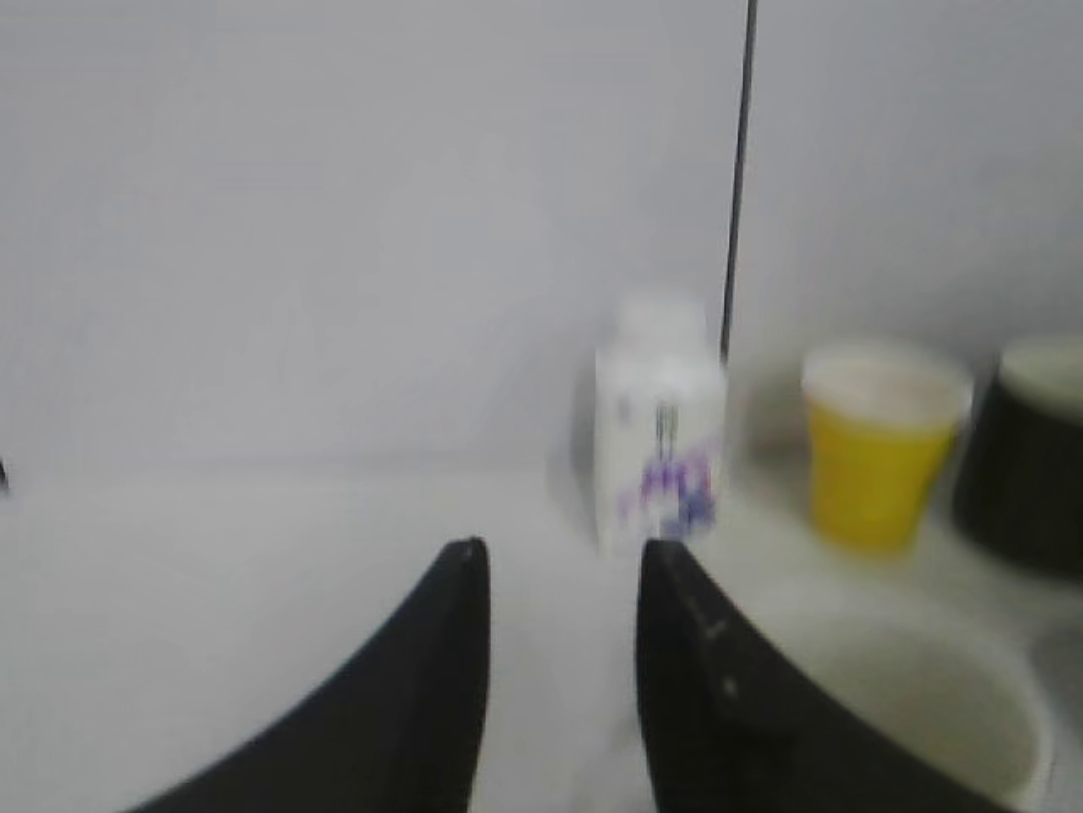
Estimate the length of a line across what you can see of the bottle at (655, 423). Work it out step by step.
Physical size ≈ 5.6 cm
Endpoints: (596, 423), (723, 423)
Size in pixels = 723 − 596 = 127 px
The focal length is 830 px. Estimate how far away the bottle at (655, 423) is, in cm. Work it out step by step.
Depth = focal length × physical size ÷ size in pixels = 830 × 5.6 ÷ 127 = 36.6 cm
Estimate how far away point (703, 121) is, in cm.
40.5
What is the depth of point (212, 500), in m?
0.454
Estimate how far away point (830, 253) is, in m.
0.440
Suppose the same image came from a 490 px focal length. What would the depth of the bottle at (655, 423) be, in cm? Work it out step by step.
Depth = focal length × physical size ÷ size in pixels = 490 × 5.6 ÷ 127 = 21.6 cm
